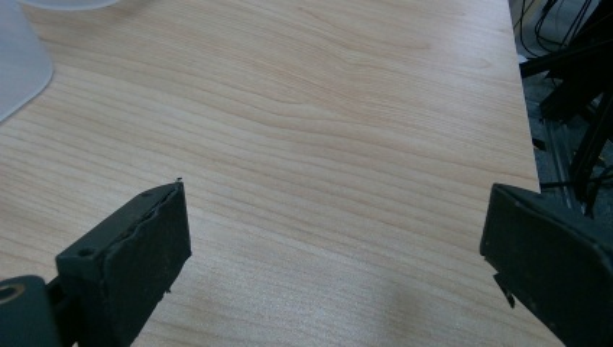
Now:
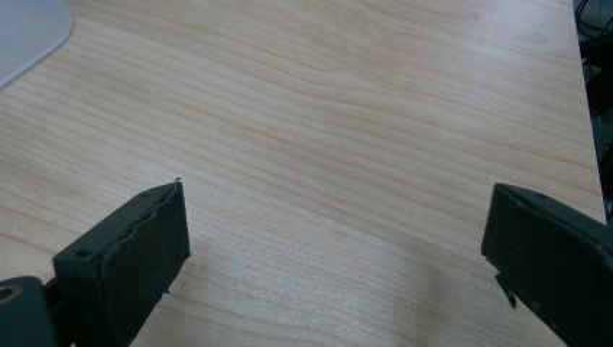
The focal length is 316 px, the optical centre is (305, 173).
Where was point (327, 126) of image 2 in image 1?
[293, 154]
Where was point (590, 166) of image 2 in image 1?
[532, 178]
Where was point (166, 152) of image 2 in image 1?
[144, 187]
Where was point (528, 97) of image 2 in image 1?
[476, 118]
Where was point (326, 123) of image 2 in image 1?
[292, 152]
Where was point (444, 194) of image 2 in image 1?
[401, 211]
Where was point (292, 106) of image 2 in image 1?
[261, 137]
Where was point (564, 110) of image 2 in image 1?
[508, 128]
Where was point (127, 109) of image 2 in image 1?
[107, 148]
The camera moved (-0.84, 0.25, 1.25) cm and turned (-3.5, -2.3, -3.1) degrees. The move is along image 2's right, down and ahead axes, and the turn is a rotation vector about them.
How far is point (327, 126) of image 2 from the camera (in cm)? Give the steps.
Match in image 1: (293, 154)
Lens distortion: small
With the camera's turn undone = (293, 154) rotated by (3.5, 2.3, 3.1) degrees = (307, 134)
Shift in x = 307 - 327 = -20 px
Pixels from centre = 307 - 305 = 2 px
Depth = (focal length * move right - pixels from centre * move ahead) / shift = (316 * (-0.84) - 2 * 1.25) / (-20) = (-265.44 - 2.5) / (-20) = -267.94 / (-20) = 13.4 cm
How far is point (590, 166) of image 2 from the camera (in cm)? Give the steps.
Match in image 1: (532, 178)
Lens distortion: small
With the camera's turn undone = (532, 178) rotated by (3.5, 2.3, 3.1) degrees = (552, 172)
Shift in x = 552 - 590 = -38 px
Pixels from centre = 552 - 305 = 247 px
Depth = (focal length * move right - pixels from centre * move ahead) / shift = (316 * (-0.84) - 247 * 1.25) / (-38) = (-265.44 - 308.75) / (-38) = -574.19 / (-38) = 15.1 cm
